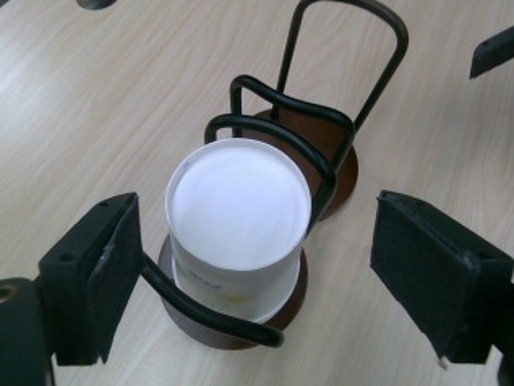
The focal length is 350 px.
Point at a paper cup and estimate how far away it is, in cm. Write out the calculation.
Position in the image: (239, 201)
Endpoints: (167, 213), (302, 240)
Size in pixels = √((302 - 167)² + (240 - 213)²) = 138 px
Physical size ≈ 5.2 cm
Depth = focal length × physical size / size in pixels = 350 × 5.2 / 138 = 13.2 cm
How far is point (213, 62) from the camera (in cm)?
34.6
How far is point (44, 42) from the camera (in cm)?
36.1
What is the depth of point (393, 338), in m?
0.24
